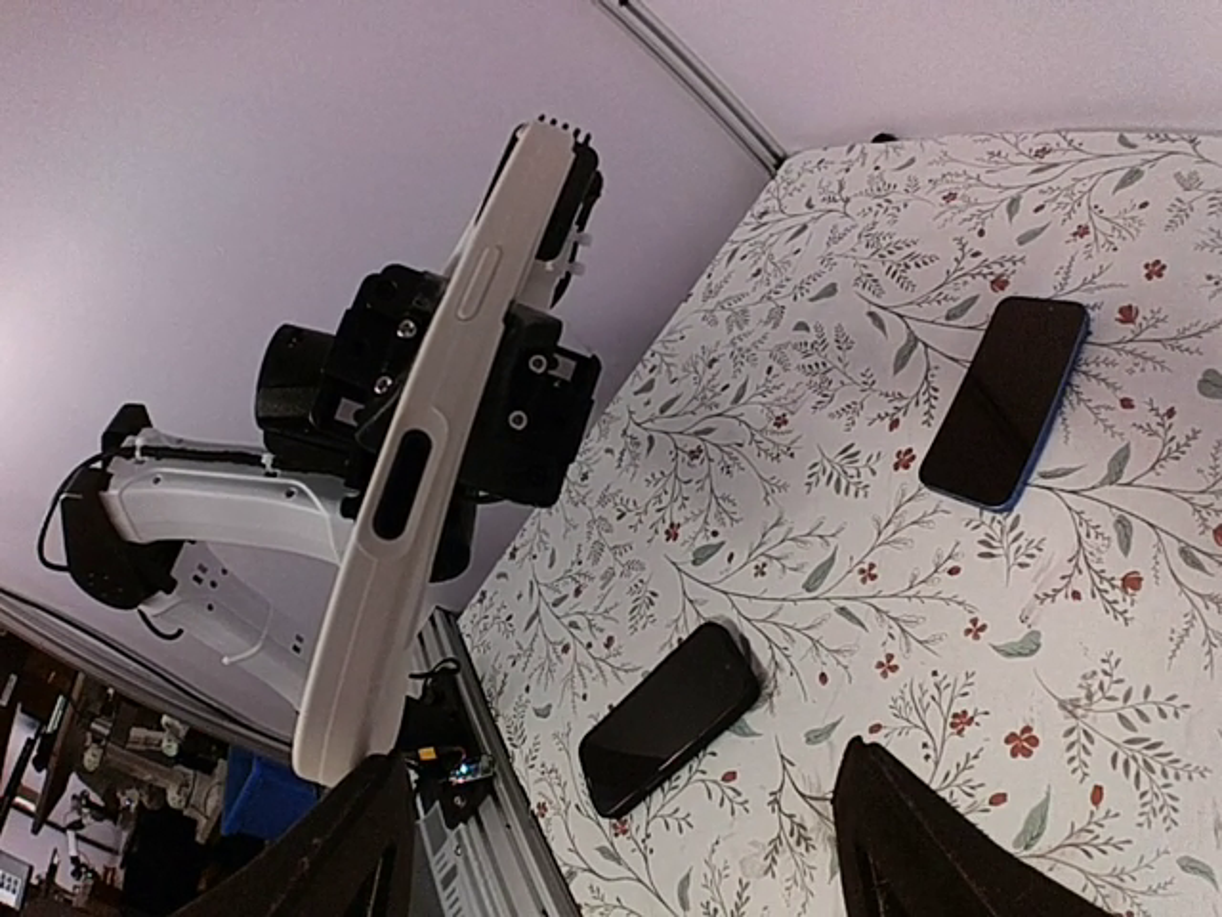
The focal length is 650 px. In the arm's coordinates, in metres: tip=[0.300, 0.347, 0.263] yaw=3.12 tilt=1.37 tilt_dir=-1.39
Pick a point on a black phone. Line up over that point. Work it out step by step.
Black phone: pixel (701, 686)
Where the gripper would land: (1023, 866)
Gap right in the image: about -0.161 m
Gap up in the image: about 0.169 m
Image right, in the arm's axes = (cos(yaw), sin(yaw)) = (cos(3.12), sin(3.12)) = (-1.000, 0.022)
Image up, in the arm's axes = (-sin(yaw), cos(yaw)) = (-0.022, -1.000)
Move = gap right * image right + gap up * image up = -0.161 * (-1.000, 0.022) + 0.169 * (-0.022, -1.000) = (0.157, -0.173) m
Target = tip + move = (0.300, 0.347) + (0.157, -0.173) = (0.457, 0.174) m
Distance to move = sqrt(0.157^2 + (-0.173)^2) = 0.234 m
Lined up to begin with (within 0.02 m)? 0.234 >= 0.02, so no
